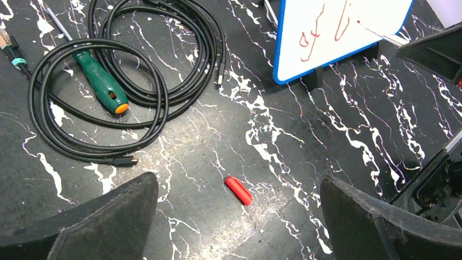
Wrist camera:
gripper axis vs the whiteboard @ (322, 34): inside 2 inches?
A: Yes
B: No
B
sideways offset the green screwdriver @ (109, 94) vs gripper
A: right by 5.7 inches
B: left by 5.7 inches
B
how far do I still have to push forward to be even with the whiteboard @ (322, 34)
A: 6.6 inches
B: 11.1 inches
B
